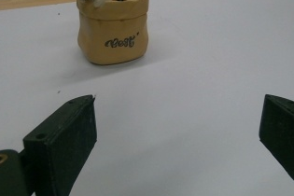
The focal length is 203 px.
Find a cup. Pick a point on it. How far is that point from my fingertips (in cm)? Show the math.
Where the fingertips would meet: pixel (174, 106), depth ~ 11.4 cm
Cup: pixel (114, 25), depth ~ 20.9 cm
Ahead = object depth - fingertip depth = 20.9 - 11.4 = 9.5 cm
Right of the fingertips ~ -5.4 cm
Down from the fingertips ~ -7.7 cm
Total distance = sqrt(ahead**2 + right**2 + down**2) = sqrt(9.5**2 + (-5.4)**2 + (-7.7)**2) = 13.4 cm
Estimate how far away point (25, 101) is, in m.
0.201
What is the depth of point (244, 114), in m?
0.213
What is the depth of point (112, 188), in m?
0.154
